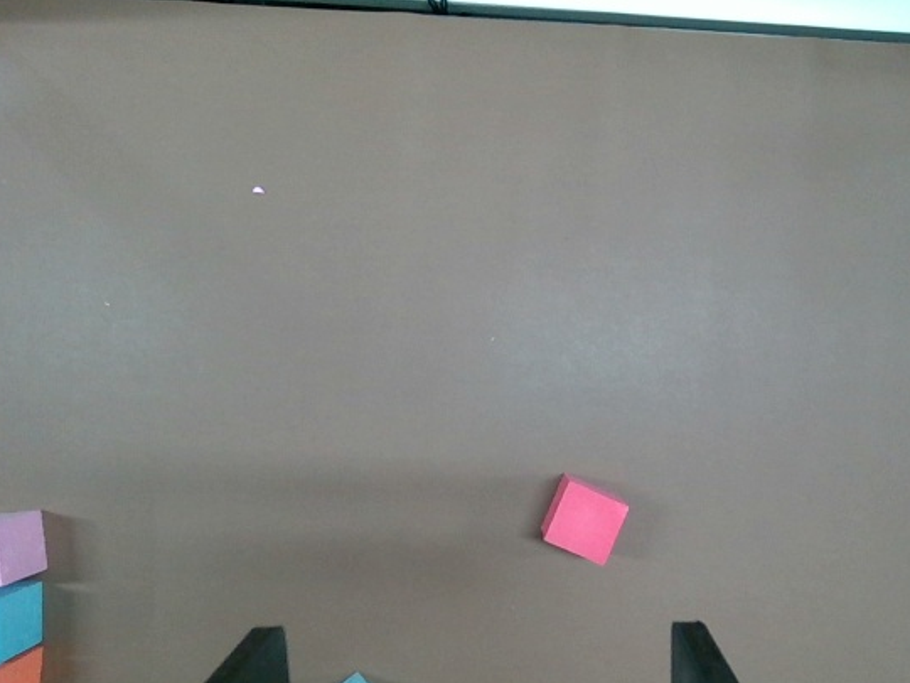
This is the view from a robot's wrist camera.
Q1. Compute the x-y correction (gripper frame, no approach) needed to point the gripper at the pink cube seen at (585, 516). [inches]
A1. Shift 2.7 inches to the right and 3.9 inches down.

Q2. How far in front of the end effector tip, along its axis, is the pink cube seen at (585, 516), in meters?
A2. Still 0.412 meters.

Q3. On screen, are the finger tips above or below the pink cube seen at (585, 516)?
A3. In the picture, the finger tips are below the pink cube seen at (585, 516).

